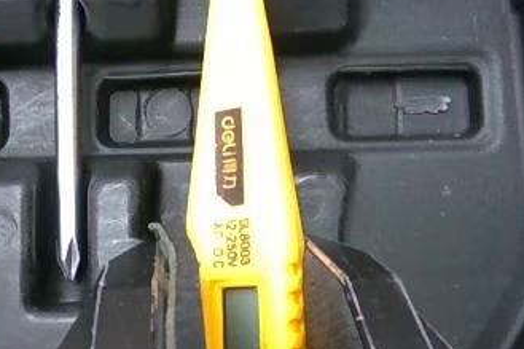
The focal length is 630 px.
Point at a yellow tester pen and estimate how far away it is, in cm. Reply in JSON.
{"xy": [233, 150], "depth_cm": 9.9}
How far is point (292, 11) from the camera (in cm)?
10.7
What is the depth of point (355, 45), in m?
0.115
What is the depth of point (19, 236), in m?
0.107
